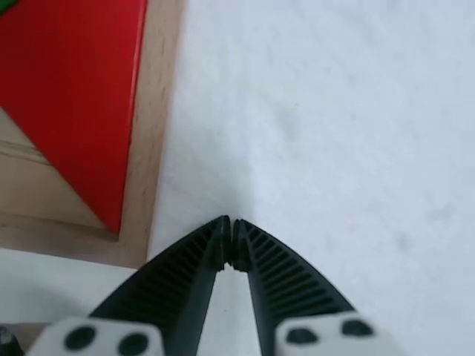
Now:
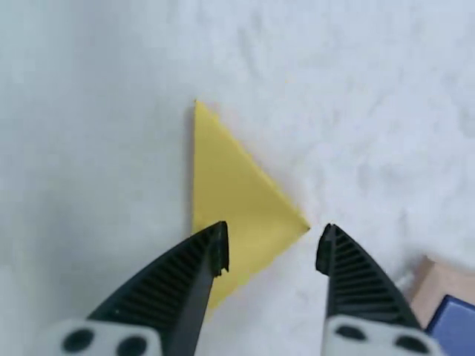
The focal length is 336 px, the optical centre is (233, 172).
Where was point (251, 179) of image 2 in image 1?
out of view
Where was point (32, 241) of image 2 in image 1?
out of view
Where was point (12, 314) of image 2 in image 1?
out of view
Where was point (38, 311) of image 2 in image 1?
out of view
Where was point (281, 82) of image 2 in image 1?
out of view
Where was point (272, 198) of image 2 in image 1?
out of view
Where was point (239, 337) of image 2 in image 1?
out of view
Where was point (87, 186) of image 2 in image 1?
out of view
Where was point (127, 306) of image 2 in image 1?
on the gripper
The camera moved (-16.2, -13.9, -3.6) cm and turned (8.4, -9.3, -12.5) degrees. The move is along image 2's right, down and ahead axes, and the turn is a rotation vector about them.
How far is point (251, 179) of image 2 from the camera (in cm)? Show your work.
Match in image 1: out of view, so can't triangulate
Depth by eye ≈ 14.8 cm
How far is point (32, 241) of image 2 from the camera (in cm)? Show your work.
Match in image 1: out of view, so can't triangulate
Depth by eye ≈ 18.6 cm
